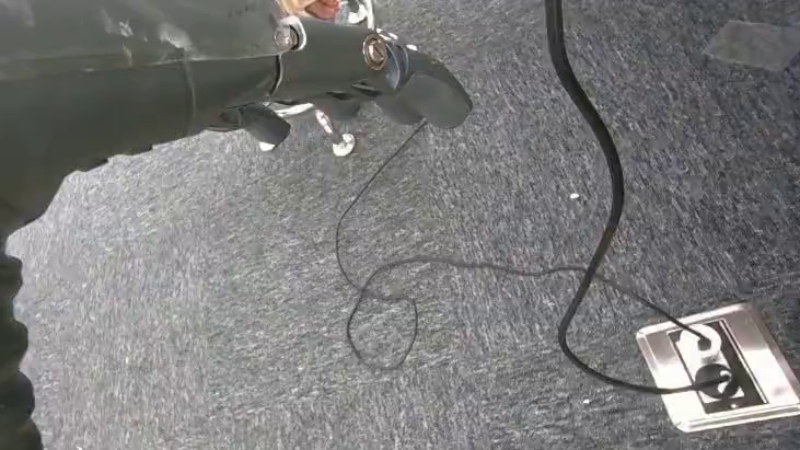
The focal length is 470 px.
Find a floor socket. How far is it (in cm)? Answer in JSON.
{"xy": [765, 396], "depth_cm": 45.5}
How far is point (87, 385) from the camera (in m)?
1.049
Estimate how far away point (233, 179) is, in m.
1.011
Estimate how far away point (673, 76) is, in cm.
61.0
